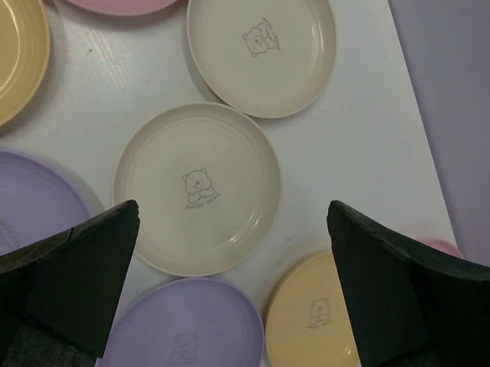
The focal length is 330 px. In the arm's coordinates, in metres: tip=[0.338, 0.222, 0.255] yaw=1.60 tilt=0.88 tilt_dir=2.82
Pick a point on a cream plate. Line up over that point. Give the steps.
Cream plate: at (196, 187)
Spot straight below the gripper: (158, 171)
Offset right in the picture ≈ 0.044 m
Offset up in the picture ≈ -0.020 m
Picture right, in the arm's axes = (cos(yaw), sin(yaw)) = (cos(1.60), sin(1.60)) = (-0.029, 1.000)
Picture up, in the arm's axes = (-sin(yaw), cos(yaw)) = (-1.000, -0.029)
Move = offset right × picture right + offset up × picture up = 0.044 × (-0.029, 1.000) + (-0.020) × (-1.000, -0.029) = (0.019, 0.045) m
Target = tip + move = (0.338, 0.222) + (0.019, 0.045) = (0.357, 0.267) m
Distance to move = √(0.019² + 0.045²) = 0.049 m
Lined up before moving (within 0.02 m)? 0.049 ≥ 0.02, so no
